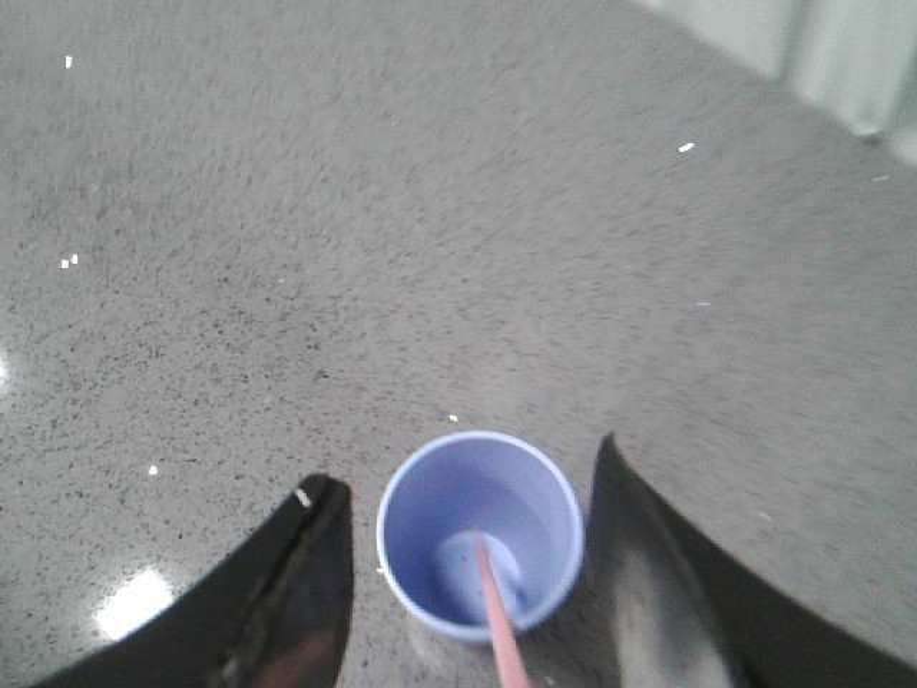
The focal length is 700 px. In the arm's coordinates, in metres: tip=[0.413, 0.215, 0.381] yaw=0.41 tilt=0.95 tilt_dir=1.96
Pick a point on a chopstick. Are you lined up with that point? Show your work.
Chopstick: at (496, 604)
Spot straight below the gripper: below the image
Error right in the image ≈ 0.013 m
Error up in the image ≈ 0.020 m
Image right, in the arm's axes = (cos(yaw), sin(yaw)) = (cos(0.41), sin(0.41)) = (0.917, 0.399)
Image up, in the arm's axes = (-sin(yaw), cos(yaw)) = (-0.399, 0.917)
Move = error right · image right + error up · image up = 0.013 · (0.917, 0.399) + 0.020 · (-0.399, 0.917) = (0.004, 0.024) m
Goal = tip + move = (0.413, 0.215) + (0.004, 0.024) = (0.417, 0.239) m
Length of the move = √(0.004² + 0.024²) = 0.024 m
Lined up (within 0.02 m)? 0.024 ≥ 0.02, so no
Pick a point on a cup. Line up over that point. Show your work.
Cup: at (431, 515)
Spot straight below the gripper: below the image
Error right in the image ≈ -0.012 m
Error up in the image ≈ 0.071 m
Image right, in the arm's axes = (cos(yaw), sin(yaw)) = (cos(0.41), sin(0.41)) = (0.917, 0.399)
Image up, in the arm's axes = (-sin(yaw), cos(yaw)) = (-0.399, 0.917)
Move = error right · image right + error up · image up = -0.012 · (0.917, 0.399) + 0.071 · (-0.399, 0.917) = (-0.039, 0.060) m
Goal = tip + move = (0.413, 0.215) + (-0.039, 0.060) = (0.374, 0.275) m
Length of the move = √((-0.039)² + 0.060²) = 0.072 m
Lined up to begin with (within 0.02 m)? 0.072 ≥ 0.02, so no
